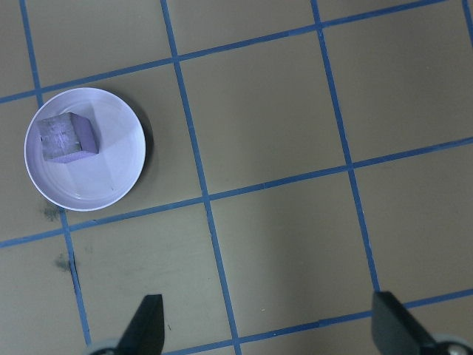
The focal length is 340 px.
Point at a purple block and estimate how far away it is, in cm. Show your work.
Pixel: (68, 140)
Opposite edges: (60, 115), (72, 160)
Apparent size = √((72 − 60)² + (160 − 115)²) = 47 px
Physical size ≈ 7.2 cm
Depth = focal length × physical size ÷ apparent size = 340 × 7.2 ÷ 47 = 52.1 cm
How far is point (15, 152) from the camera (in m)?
0.577
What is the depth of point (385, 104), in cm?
55.8
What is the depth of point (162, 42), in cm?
57.4
